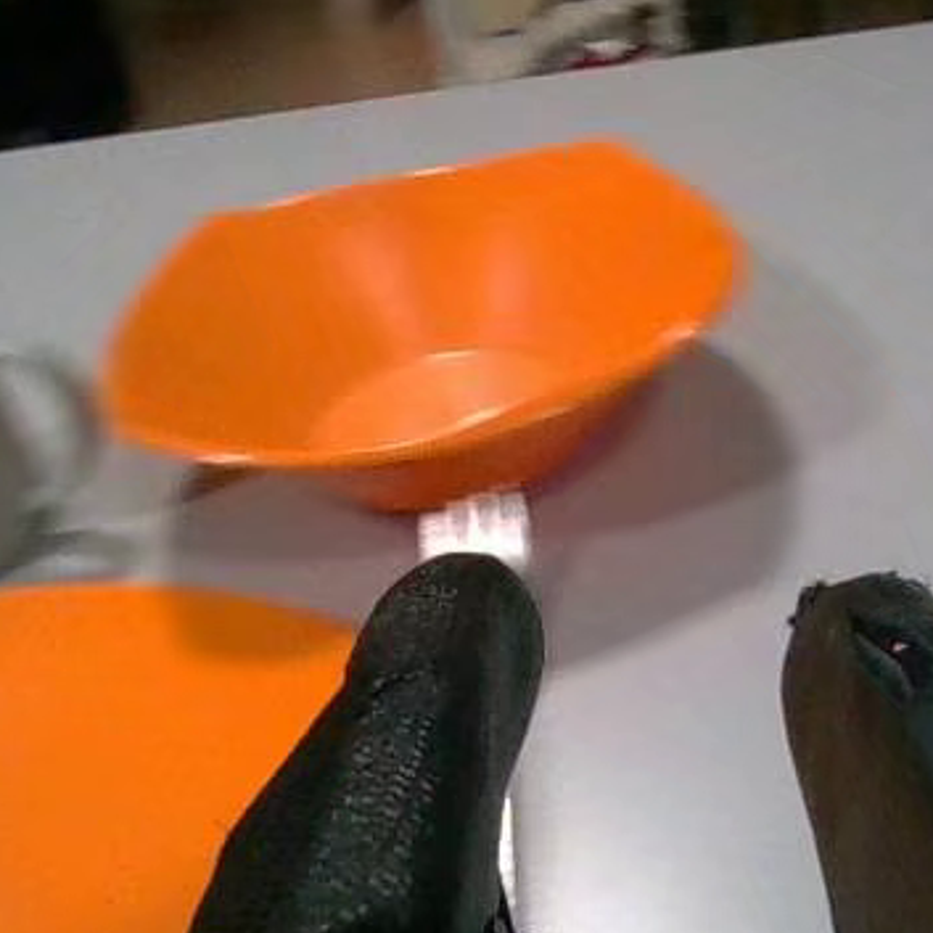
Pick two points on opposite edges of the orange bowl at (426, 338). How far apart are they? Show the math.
Physical size ≈ 17.4 cm
Endpoints: (108, 402), (735, 277)
Apparent size = √((735 − 108)² + (402 − 277)²) = 639 px
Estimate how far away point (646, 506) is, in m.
0.312
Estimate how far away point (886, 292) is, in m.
0.390
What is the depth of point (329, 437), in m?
0.355
